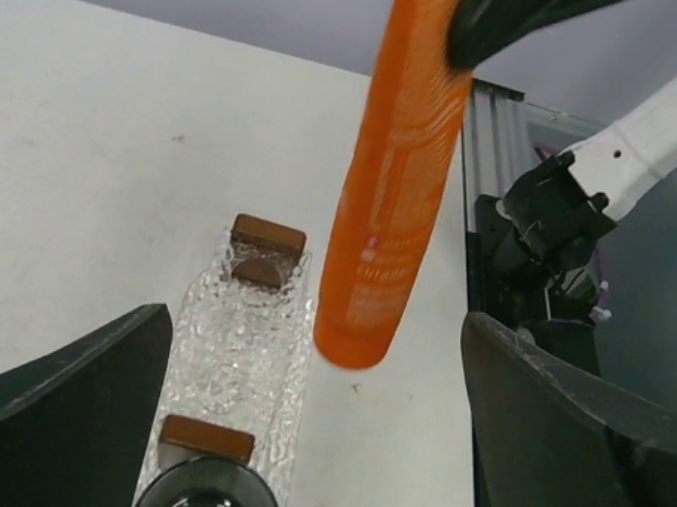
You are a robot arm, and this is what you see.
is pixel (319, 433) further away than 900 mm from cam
no

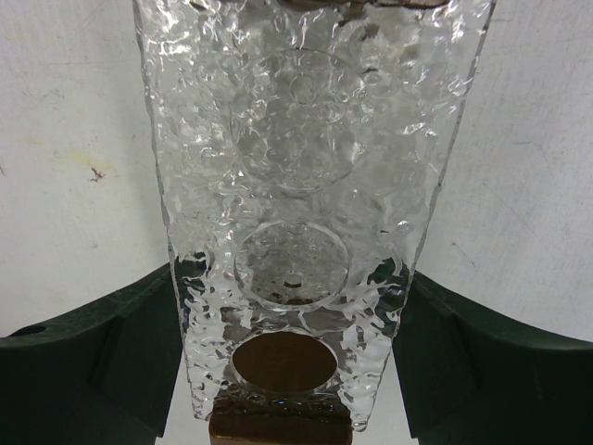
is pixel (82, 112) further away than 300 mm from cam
no

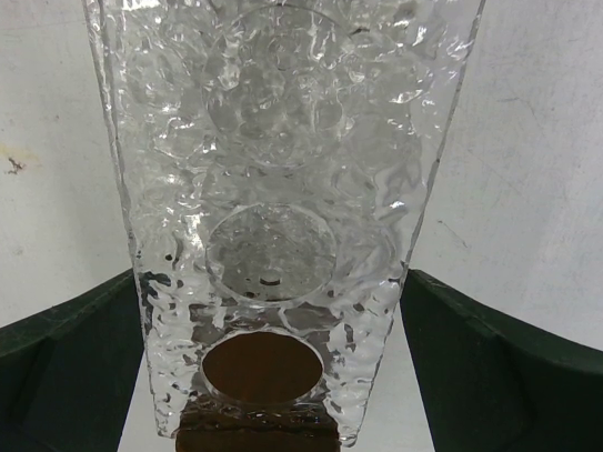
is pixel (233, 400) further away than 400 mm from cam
no

